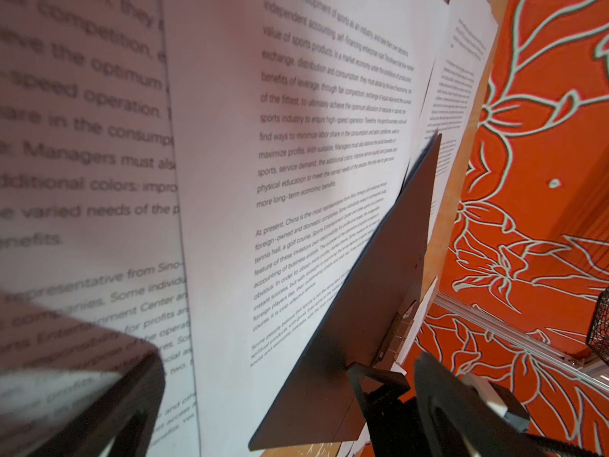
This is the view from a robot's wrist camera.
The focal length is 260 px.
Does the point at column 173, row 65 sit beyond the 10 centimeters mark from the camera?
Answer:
no
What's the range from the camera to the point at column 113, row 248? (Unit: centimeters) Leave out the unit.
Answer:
6.8
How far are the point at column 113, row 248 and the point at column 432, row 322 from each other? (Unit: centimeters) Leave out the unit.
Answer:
108.3
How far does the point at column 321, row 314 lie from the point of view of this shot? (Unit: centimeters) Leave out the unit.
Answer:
19.9
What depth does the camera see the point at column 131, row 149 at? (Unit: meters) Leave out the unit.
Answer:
0.064
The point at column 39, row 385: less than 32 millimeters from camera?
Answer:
no
